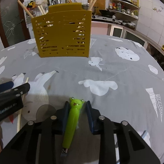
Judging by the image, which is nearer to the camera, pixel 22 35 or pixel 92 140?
pixel 92 140

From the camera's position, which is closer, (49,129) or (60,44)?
(49,129)

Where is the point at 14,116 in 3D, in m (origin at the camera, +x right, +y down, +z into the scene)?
(-0.127, 0.066, 0.096)

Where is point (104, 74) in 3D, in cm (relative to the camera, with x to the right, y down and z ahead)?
(5.0, -1.7, 17.0)

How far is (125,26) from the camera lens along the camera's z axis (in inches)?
43.58

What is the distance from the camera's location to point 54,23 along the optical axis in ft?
0.455

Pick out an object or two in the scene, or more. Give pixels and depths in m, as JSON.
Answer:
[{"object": "green frog-headed handle", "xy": [73, 118], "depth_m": 0.099}]

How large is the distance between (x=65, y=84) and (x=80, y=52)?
0.106 meters

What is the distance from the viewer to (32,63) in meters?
0.194

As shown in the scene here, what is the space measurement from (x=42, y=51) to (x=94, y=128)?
0.230 meters

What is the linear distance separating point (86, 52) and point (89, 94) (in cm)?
12.4

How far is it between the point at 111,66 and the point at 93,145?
177 millimetres

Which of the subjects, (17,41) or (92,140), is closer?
(92,140)

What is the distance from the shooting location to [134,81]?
0.162 meters

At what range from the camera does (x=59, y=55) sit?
8.27 inches

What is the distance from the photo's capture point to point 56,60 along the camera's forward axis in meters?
0.197

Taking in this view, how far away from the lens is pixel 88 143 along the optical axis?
0.086 metres

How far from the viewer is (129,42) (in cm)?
33.7
